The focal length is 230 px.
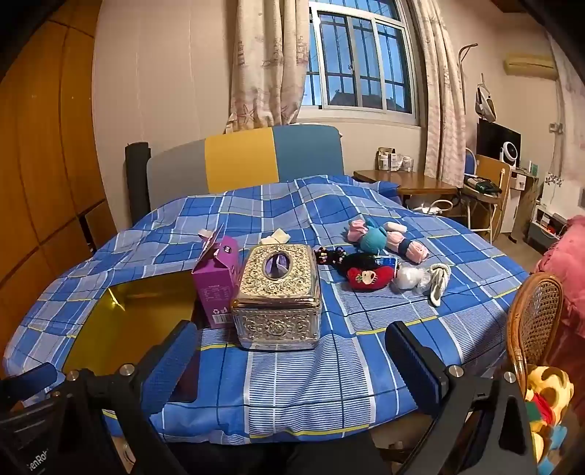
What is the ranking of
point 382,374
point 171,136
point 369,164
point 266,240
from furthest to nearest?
point 369,164
point 171,136
point 266,240
point 382,374

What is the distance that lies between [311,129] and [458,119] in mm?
1215

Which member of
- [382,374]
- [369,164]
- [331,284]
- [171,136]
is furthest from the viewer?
[369,164]

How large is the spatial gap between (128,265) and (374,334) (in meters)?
0.73

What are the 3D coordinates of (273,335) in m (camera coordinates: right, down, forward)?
(-0.025, 0.109, 0.294)

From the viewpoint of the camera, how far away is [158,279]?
0.44 meters

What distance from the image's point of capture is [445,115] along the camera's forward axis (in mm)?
1133

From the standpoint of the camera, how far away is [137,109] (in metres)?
0.98

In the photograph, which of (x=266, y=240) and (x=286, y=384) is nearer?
(x=286, y=384)

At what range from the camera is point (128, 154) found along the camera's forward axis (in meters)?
1.02

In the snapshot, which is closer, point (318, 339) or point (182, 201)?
point (318, 339)

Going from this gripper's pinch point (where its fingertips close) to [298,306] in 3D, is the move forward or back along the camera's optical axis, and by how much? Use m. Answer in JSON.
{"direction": "forward", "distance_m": 0.145}

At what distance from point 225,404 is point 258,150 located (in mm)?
1135

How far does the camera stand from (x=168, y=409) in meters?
0.23

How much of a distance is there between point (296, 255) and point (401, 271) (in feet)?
0.72

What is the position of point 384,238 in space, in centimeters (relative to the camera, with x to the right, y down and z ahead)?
(23.2, -4.4, 52.7)

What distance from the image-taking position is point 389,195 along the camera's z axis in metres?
1.06

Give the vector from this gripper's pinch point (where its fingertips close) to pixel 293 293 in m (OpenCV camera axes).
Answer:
(0.002, 0.011, 0.153)

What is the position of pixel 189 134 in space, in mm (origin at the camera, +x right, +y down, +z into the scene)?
(-644, -771, 1167)

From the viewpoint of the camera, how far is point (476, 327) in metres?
0.30

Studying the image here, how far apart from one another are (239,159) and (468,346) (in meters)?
1.19

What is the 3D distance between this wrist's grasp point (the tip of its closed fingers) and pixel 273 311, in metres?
0.15

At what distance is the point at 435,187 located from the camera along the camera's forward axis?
107.4 centimetres

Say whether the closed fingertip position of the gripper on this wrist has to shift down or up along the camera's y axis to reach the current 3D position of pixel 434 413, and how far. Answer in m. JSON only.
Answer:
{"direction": "down", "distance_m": 0.019}

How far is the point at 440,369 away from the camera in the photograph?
2.43 inches

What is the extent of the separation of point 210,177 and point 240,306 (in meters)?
1.01

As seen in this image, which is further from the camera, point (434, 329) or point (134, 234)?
point (134, 234)
